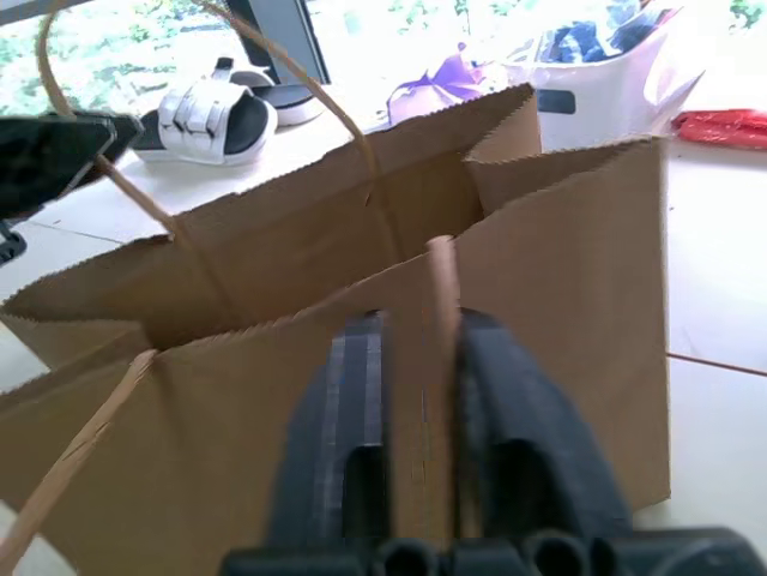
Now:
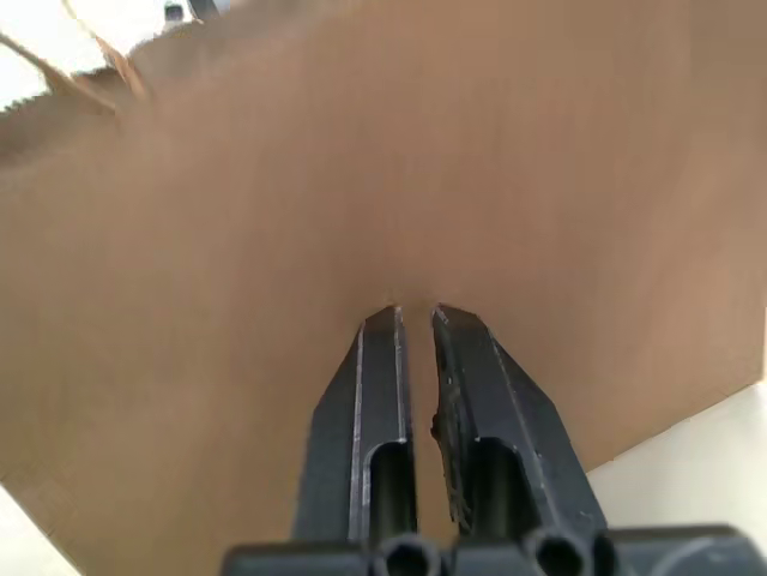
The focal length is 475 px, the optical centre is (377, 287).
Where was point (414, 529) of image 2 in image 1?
on the gripper
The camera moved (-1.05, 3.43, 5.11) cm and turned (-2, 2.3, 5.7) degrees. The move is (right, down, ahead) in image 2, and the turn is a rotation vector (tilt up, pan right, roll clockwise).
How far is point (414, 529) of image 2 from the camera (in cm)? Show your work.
Same point in image 1: it moves with the camera, so can't triangulate
Depth by eye ≈ 5.9 cm
